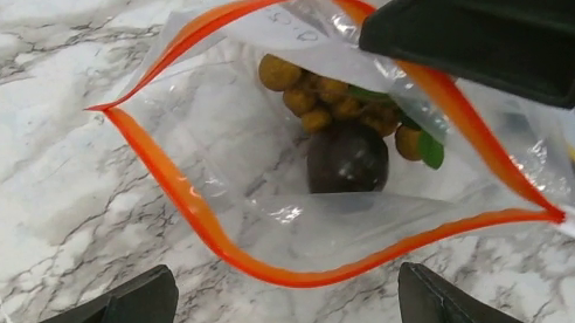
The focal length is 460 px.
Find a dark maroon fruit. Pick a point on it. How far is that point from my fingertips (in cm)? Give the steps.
Where the fingertips would meet: at (285, 274), depth: about 14.9 cm
Dark maroon fruit: at (348, 158), depth: about 31.2 cm
Forward = object depth - fingertip depth = 31.2 - 14.9 = 16.3 cm
Right of the fingertips: about 3.5 cm
Down from the fingertips: about -5.8 cm
Total distance = sqrt(forward^2 + right^2 + down^2) = sqrt(16.3^2 + 3.5^2 + (-5.8)^2) = 17.7 cm
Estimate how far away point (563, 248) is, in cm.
39.9
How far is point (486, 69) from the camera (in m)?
0.166
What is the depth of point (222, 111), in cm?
37.3
